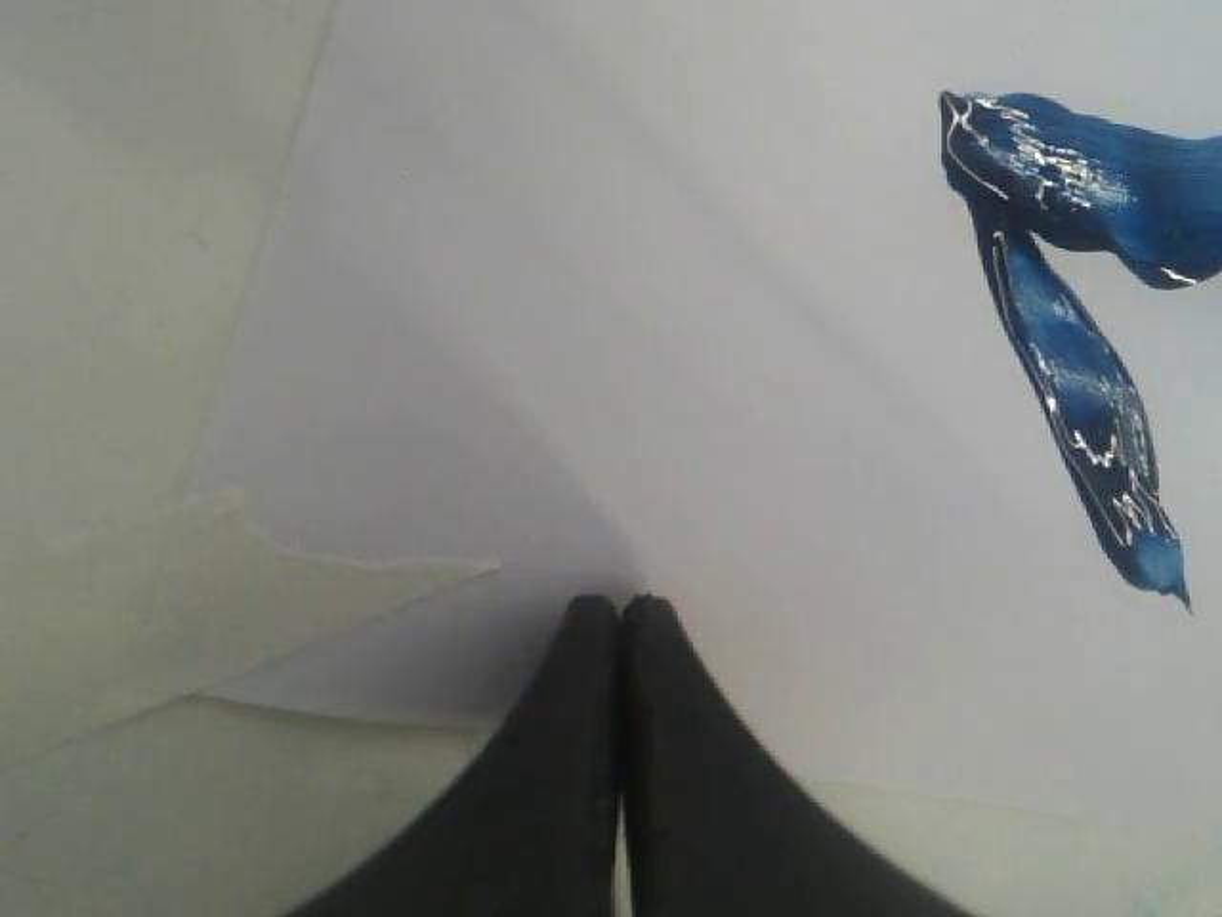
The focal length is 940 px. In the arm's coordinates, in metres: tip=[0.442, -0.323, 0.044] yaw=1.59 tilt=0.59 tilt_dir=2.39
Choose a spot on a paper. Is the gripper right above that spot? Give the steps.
Paper: at (138, 619)
Where the gripper would land: (571, 643)
Gap right in the image ≈ -0.055 m
Gap up in the image ≈ 0.007 m
Image right, in the arm's axes = (cos(yaw), sin(yaw)) = (cos(1.59), sin(1.59)) = (-0.019, 1.000)
Image up, in the arm's axes = (-sin(yaw), cos(yaw)) = (-1.000, -0.019)
Move = gap right × image right + gap up × image up = -0.055 × (-0.019, 1.000) + 0.007 × (-1.000, -0.019) = (-0.006, -0.055) m
New position = tip + move = (0.442, -0.323) + (-0.006, -0.055) = (0.436, -0.378) m
Distance to move = √((-0.006)² + (-0.055)²) = 0.055 m
Lined up (within 0.02 m)? 0.055 ≥ 0.02, so no
